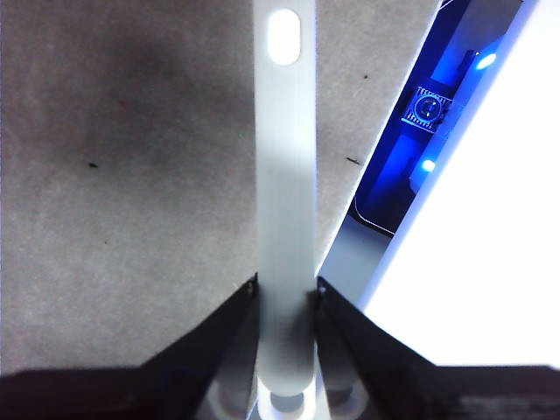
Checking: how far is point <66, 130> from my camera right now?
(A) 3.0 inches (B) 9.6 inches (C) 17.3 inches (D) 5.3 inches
B

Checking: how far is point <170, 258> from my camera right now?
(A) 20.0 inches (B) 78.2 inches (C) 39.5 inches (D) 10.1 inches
D

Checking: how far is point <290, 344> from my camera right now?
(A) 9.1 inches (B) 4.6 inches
B

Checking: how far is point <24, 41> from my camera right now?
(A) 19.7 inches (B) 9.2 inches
B

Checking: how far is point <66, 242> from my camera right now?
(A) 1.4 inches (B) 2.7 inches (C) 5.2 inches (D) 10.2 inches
D

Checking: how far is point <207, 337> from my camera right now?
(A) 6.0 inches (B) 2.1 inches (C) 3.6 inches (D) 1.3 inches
C

